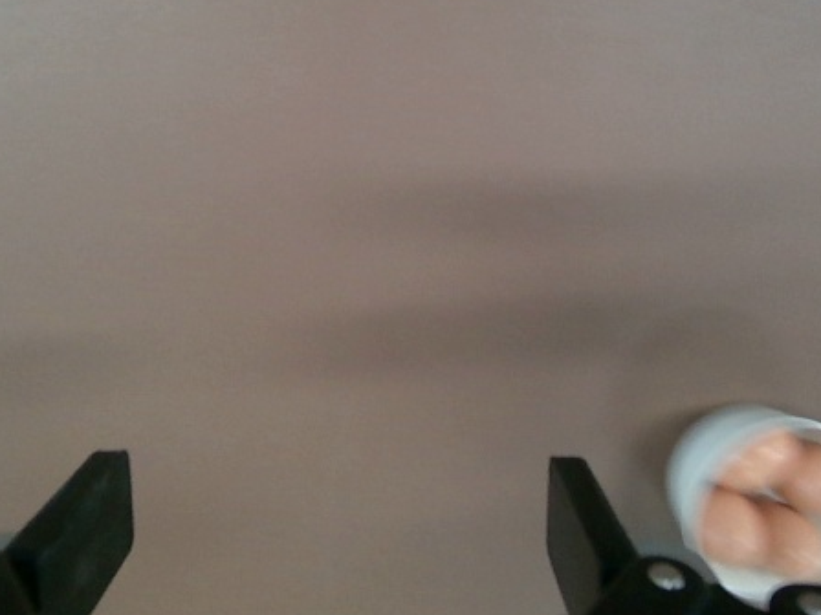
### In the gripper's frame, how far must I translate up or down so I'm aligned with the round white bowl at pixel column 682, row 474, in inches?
down: 5.4 inches

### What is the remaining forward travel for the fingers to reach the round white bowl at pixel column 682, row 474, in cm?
26.4 centimetres

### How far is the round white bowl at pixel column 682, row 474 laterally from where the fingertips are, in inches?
right: 7.7 inches

